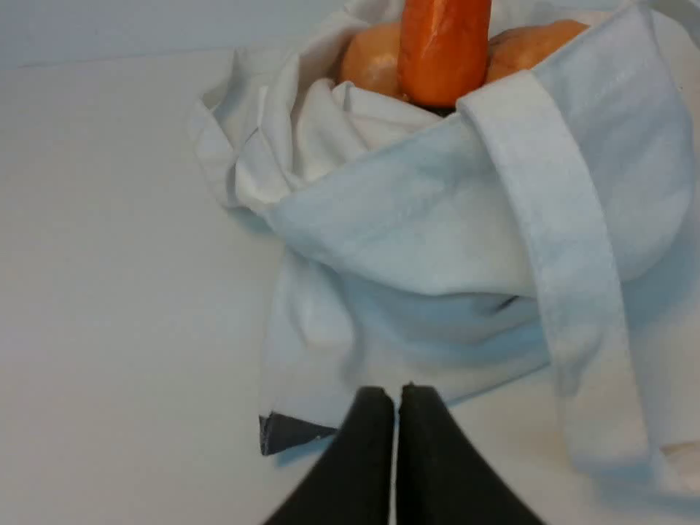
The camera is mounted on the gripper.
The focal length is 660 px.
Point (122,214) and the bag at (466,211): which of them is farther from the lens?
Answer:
point (122,214)
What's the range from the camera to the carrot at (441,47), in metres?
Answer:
0.277
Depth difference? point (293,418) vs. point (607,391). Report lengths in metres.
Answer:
0.070
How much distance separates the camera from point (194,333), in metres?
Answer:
0.327
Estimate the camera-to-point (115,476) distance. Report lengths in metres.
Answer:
0.272
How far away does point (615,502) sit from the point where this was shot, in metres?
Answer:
0.243
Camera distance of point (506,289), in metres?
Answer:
0.240
